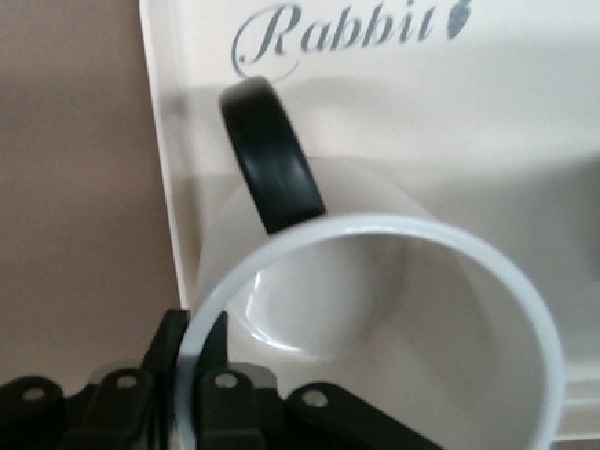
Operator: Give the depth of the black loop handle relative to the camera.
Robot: 122mm
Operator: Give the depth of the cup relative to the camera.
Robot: 204mm
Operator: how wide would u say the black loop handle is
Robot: 15mm
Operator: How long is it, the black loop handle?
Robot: 36mm
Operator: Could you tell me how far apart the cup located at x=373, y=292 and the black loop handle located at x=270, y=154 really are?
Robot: 108mm
